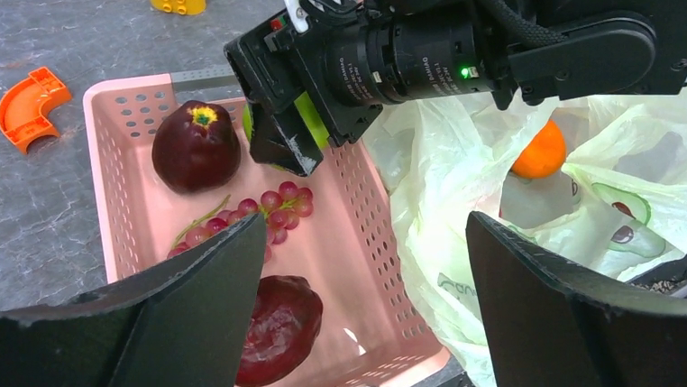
[request] Using the wrist camera's axes, express the position of the dark maroon fruit at <196, 143> relative to the orange at <541, 159> as left/right, up/down and forward/back distances. Measure in cm. Round it. Count right and up and forward as positive. Format: JSON
[reply] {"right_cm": -35, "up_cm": 1, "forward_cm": -14}
[request] Direction check: does moving the dark maroon fruit at <196, 143> to the plastic bag at <642, 188> mean going left or right in the image? Format: JSON
[reply] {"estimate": "right"}
[request] Would the dark maroon fruit at <196, 143> turn out too wide for fingers spreading to 3.2 cm? Format: JSON
[reply] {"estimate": true}
